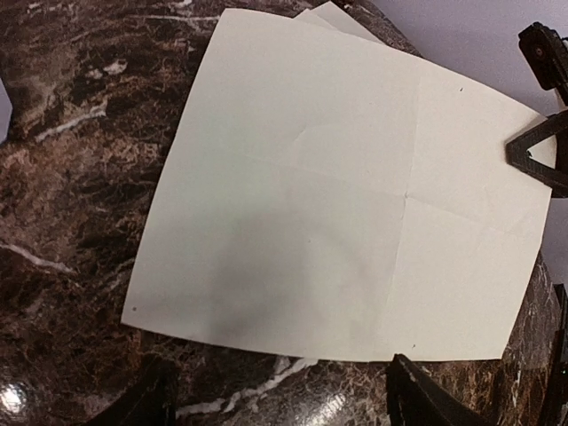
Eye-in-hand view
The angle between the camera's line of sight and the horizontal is 54°.
